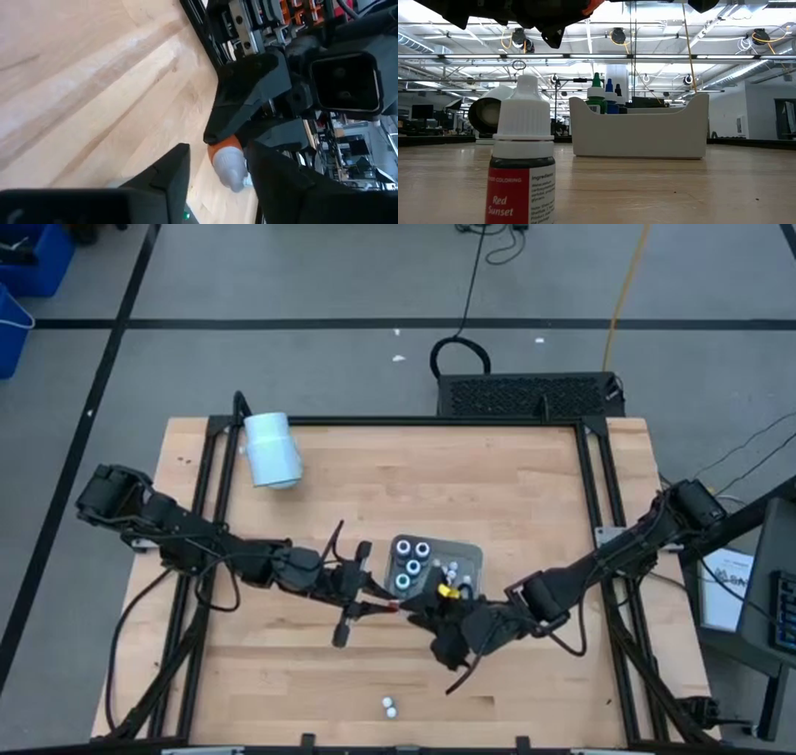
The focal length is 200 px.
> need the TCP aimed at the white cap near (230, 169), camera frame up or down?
down
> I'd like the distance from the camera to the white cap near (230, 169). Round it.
11 cm
